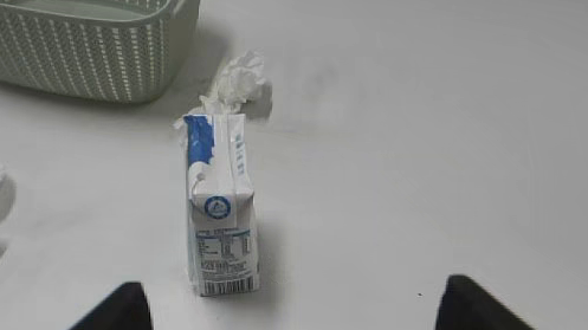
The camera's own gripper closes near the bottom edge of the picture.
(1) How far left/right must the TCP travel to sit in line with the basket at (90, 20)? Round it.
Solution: Just about 13 cm to the left.
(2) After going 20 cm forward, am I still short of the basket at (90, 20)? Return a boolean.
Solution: true
